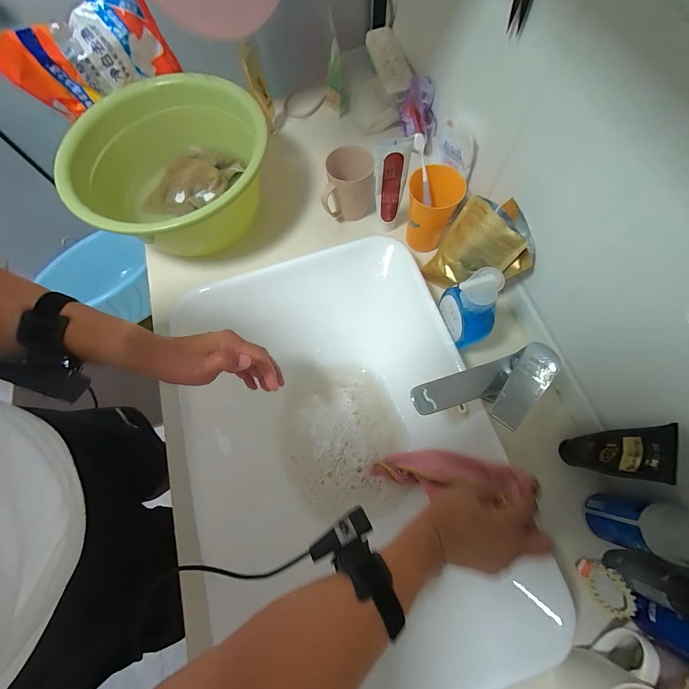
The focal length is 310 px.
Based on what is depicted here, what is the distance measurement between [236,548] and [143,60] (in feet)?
2.686

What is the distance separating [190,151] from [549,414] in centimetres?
79.9

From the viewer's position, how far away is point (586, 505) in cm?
42.4

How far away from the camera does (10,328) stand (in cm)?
30.0

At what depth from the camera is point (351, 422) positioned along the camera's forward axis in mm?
529

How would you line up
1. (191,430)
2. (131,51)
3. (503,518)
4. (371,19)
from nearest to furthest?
(503,518) → (191,430) → (131,51) → (371,19)

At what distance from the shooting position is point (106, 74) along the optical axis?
1.744 ft

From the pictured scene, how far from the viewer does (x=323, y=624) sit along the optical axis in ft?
0.877

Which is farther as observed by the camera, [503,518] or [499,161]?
[499,161]

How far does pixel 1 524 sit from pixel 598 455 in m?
0.582

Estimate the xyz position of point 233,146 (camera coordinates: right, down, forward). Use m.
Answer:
(-0.218, -0.388, 0.616)

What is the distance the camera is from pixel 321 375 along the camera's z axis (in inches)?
21.90

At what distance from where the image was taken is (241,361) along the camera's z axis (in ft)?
1.153

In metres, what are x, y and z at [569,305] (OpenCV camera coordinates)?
(0.431, -0.074, 0.603)

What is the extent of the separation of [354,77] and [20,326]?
2.515ft

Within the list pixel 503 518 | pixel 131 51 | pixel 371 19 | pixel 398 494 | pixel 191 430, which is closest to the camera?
pixel 503 518

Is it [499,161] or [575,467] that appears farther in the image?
[499,161]

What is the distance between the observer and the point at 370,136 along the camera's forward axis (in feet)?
2.280

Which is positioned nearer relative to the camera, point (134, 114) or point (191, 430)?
point (191, 430)

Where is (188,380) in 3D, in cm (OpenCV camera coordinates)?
(-17.0, 3.9, 34.3)

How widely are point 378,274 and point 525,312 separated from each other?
0.250 m

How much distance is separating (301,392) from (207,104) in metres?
0.547

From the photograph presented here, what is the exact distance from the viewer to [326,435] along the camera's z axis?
1.717 feet
